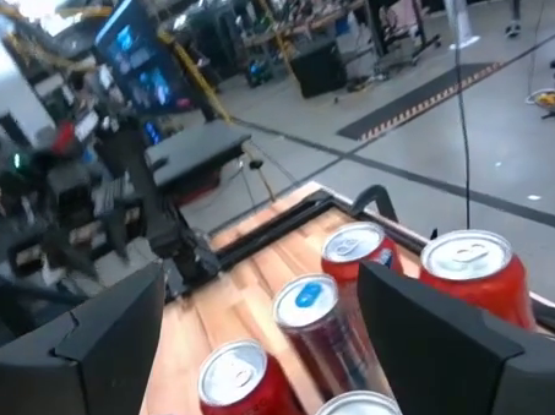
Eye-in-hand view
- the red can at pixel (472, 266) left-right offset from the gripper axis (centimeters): right 15
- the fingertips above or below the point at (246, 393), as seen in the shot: above
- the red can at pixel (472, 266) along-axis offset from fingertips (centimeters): 13
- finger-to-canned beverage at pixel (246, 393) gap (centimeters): 18
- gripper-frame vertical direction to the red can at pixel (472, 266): down
